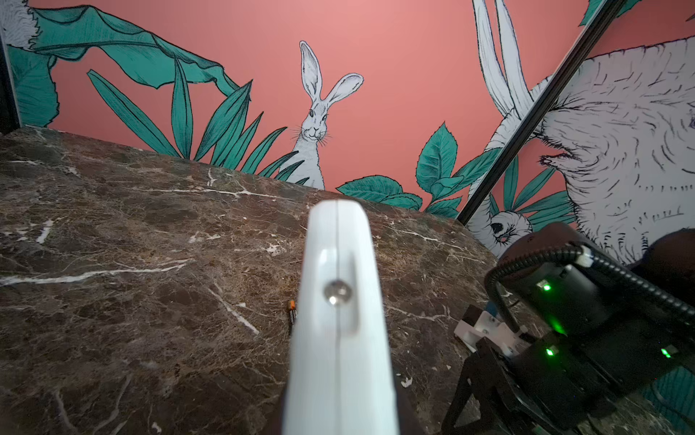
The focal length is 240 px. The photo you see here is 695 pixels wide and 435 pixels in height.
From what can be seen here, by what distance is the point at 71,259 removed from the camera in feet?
0.890

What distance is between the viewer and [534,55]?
0.702 m

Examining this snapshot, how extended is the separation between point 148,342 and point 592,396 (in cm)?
38.9

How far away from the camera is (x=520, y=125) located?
820 millimetres

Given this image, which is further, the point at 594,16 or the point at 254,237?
the point at 594,16

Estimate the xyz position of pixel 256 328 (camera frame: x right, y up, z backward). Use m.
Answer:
(-0.101, -0.133, -0.292)

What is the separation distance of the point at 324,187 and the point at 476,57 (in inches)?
20.75

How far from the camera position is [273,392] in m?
0.246

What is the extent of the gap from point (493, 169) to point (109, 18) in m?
1.065

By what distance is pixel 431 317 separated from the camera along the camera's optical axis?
0.429m

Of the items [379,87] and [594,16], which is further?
[594,16]

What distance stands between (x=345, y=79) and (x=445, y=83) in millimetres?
290

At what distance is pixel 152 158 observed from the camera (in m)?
0.474

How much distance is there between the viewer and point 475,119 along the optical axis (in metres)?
0.757

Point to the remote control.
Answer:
(340,320)

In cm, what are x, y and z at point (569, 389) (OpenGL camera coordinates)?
(18.6, -13.7, -19.8)

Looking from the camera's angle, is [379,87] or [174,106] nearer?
[174,106]

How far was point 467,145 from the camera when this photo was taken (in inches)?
31.59
